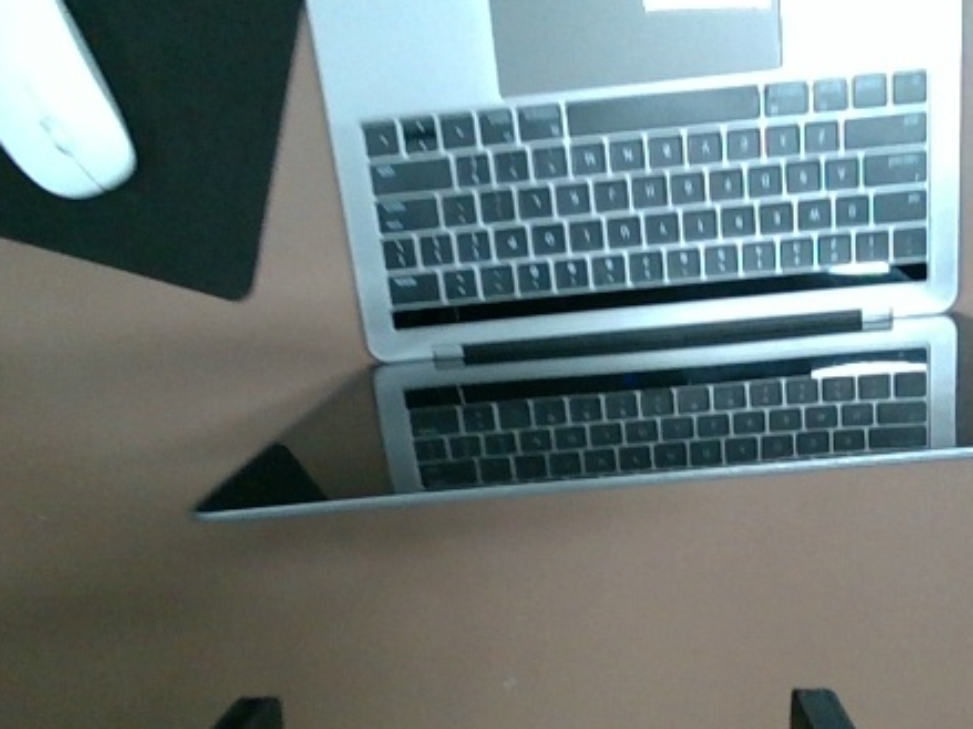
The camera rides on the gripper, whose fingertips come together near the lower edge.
(1) How far apart sideways are the gripper tips and the silver-grey laptop at (650, 111), and in what direction? Give it in cm.
Solution: 3.6 cm to the right.
(2) How much more forward travel do the fingers need to be level with the silver-grey laptop at (650, 111)? Give it in cm.
Solution: Around 26.2 cm.
(3) distance from fingertips to the white mouse at (9, 38)? Give it in cm.
Solution: Around 40.8 cm.
(4) how far is the silver-grey laptop at (650, 111) off the gripper line vertically in the hand cam
Give it in cm.
Solution: 17.1 cm up.
